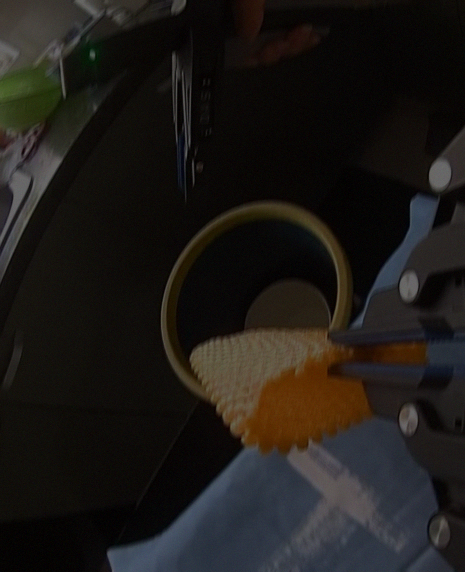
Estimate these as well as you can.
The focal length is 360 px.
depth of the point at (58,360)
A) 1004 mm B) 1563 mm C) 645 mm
C) 645 mm
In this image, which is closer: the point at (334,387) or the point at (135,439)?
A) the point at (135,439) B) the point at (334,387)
B) the point at (334,387)
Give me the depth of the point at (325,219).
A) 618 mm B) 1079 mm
B) 1079 mm
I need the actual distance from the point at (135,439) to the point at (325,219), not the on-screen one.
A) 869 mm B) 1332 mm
A) 869 mm
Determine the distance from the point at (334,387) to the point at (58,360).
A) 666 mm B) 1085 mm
A) 666 mm
